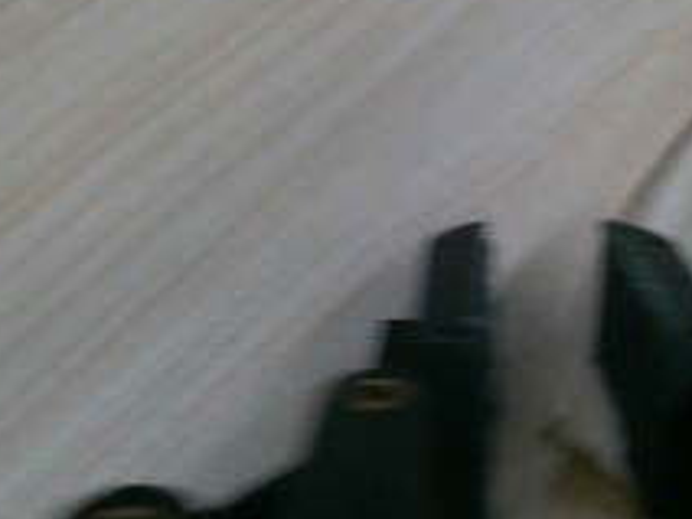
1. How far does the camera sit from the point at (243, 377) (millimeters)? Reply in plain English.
From where the picture was taken, the point at (243, 377) is about 119 millimeters away.
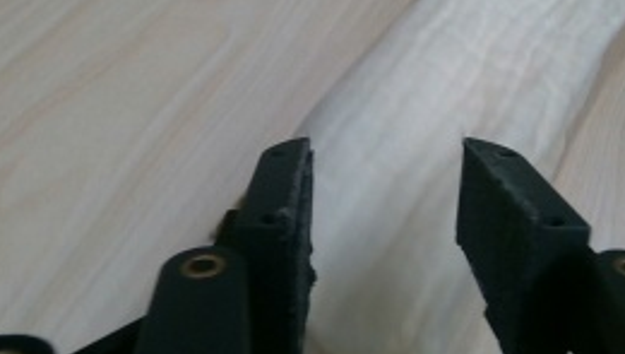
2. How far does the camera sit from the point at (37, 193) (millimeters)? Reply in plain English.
From where the picture was taken, the point at (37, 193) is about 175 millimeters away.
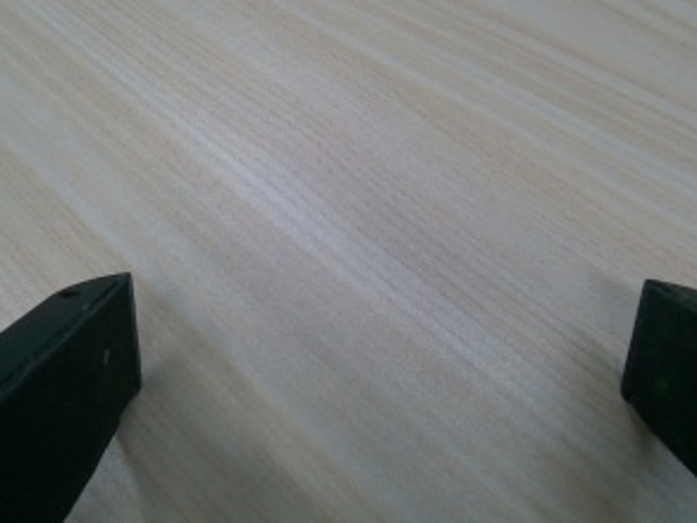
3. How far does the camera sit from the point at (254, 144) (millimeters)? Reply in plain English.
From where the picture was taken, the point at (254, 144) is about 123 millimeters away.
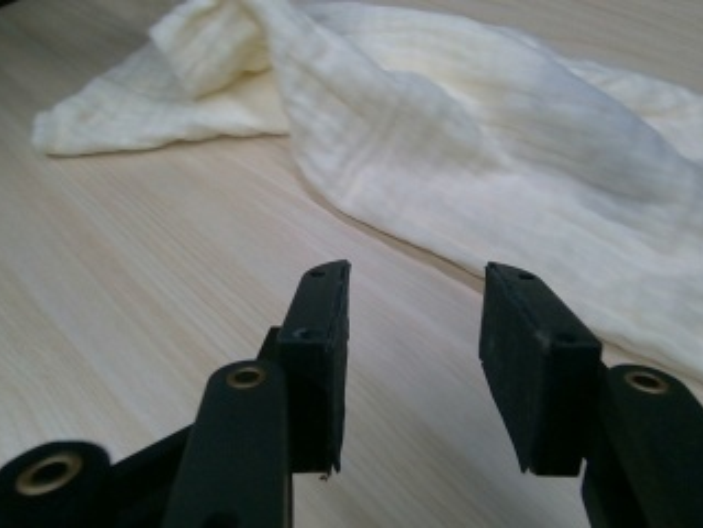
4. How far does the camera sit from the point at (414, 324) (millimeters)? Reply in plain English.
From where the picture was taken, the point at (414, 324) is about 159 millimeters away.
